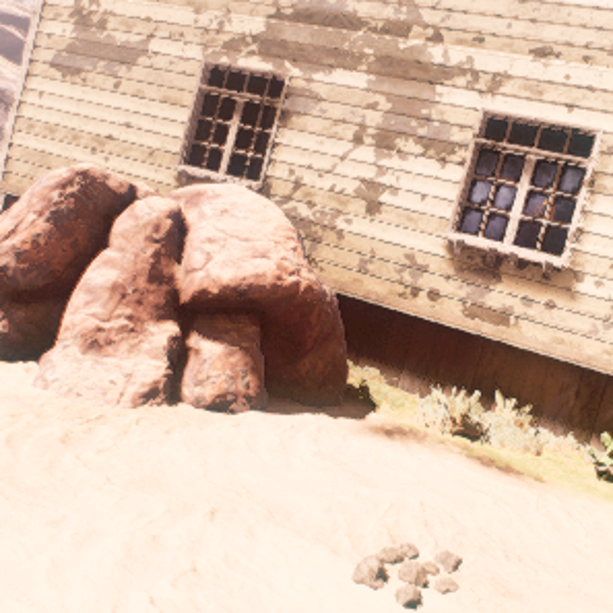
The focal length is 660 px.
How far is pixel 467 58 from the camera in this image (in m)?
7.31

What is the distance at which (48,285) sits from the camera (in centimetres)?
571

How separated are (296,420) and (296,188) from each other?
378 cm

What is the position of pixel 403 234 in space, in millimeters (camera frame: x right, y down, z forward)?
(1171, -849, 7669)

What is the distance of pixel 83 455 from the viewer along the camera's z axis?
13.3ft

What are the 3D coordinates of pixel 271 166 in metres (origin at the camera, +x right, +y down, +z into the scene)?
(-0.38, -1.79, 8.65)

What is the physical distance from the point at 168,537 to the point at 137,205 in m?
3.41

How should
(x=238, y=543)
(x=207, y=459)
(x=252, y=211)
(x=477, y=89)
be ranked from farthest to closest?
(x=477, y=89)
(x=252, y=211)
(x=207, y=459)
(x=238, y=543)

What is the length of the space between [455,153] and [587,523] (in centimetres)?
442

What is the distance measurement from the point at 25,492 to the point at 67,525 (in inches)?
14.7

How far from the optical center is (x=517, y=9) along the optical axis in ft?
23.1

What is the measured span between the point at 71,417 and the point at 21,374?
36.9 inches

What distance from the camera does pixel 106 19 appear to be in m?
10.2

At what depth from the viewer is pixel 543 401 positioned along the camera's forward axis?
6.85 meters

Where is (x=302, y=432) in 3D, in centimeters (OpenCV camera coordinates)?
(1, 97, 522)

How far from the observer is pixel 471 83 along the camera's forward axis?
7284 mm

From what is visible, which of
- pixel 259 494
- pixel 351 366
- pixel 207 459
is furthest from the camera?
pixel 351 366

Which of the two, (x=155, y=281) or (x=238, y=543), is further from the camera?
(x=155, y=281)

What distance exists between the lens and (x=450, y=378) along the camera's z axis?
742 cm

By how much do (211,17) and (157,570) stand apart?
8.00 meters

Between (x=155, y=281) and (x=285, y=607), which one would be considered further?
(x=155, y=281)

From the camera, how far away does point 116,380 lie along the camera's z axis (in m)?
5.15

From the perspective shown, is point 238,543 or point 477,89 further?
point 477,89
